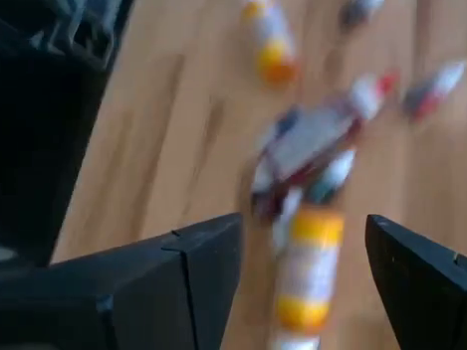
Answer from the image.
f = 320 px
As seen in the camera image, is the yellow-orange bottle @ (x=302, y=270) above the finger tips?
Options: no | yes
no
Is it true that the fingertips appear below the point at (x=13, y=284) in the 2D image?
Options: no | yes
no
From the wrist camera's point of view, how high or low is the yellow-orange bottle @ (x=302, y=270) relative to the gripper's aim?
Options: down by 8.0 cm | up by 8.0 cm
down by 8.0 cm
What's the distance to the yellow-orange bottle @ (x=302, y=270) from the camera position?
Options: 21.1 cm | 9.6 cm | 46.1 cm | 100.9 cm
21.1 cm
